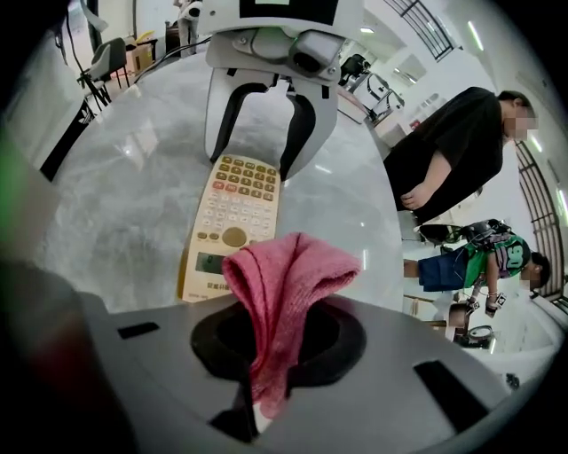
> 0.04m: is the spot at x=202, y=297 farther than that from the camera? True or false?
True.
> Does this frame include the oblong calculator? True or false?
True.
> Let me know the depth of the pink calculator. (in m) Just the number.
Can't see any pink calculator.
